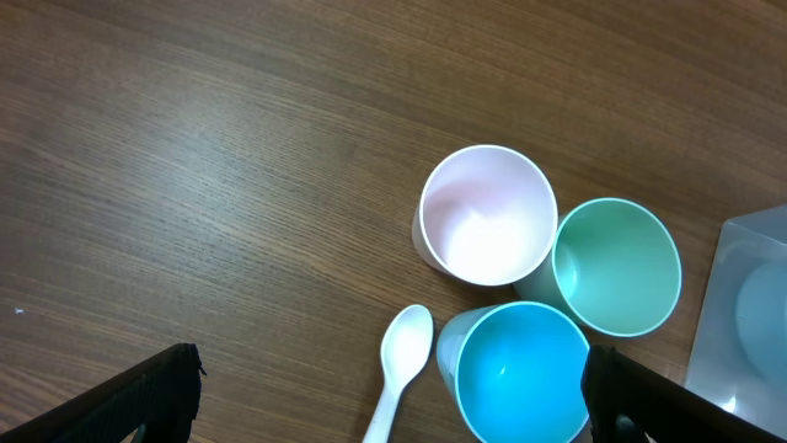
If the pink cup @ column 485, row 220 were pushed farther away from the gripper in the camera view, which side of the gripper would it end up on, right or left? right
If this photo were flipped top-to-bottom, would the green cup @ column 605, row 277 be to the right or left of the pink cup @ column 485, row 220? right
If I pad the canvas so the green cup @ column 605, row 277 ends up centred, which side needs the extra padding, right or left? right
